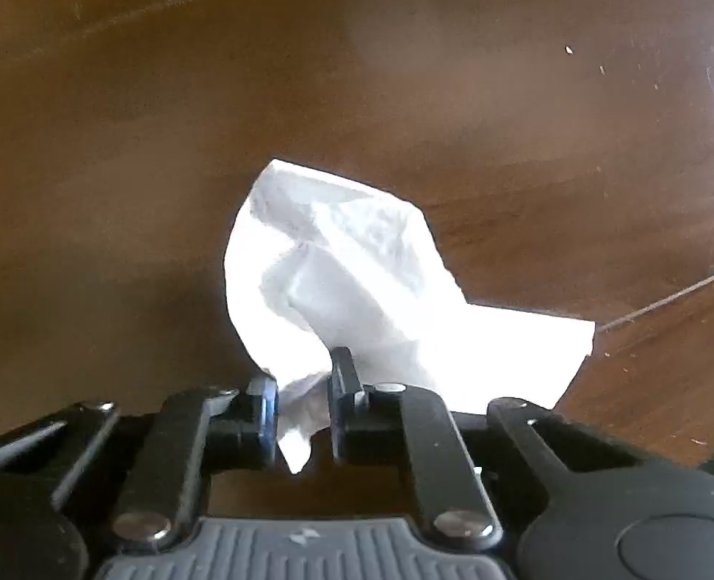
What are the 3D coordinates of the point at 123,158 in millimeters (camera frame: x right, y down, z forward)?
(-71, -39, 154)

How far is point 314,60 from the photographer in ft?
0.50

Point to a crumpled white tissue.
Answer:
(353, 272)

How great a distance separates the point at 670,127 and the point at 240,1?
15.7 cm

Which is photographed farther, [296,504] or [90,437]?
[296,504]

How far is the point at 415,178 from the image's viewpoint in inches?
6.50

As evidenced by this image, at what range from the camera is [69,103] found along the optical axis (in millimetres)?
149

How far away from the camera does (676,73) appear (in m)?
0.17

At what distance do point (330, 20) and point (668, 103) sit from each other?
12.6cm

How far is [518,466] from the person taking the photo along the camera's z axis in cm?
7.7

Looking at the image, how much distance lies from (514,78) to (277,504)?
165 mm

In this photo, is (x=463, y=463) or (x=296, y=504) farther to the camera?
(x=296, y=504)

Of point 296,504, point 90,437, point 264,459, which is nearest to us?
point 90,437

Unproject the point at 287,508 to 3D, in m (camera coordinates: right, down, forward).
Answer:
(-0.023, 0.079, 0.185)

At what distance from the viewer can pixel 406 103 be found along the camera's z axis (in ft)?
0.52

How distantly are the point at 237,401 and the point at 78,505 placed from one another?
44 mm

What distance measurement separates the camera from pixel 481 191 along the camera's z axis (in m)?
0.17

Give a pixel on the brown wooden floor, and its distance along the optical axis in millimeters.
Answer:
[236,37], 149 millimeters

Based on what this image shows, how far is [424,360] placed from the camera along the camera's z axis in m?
0.15
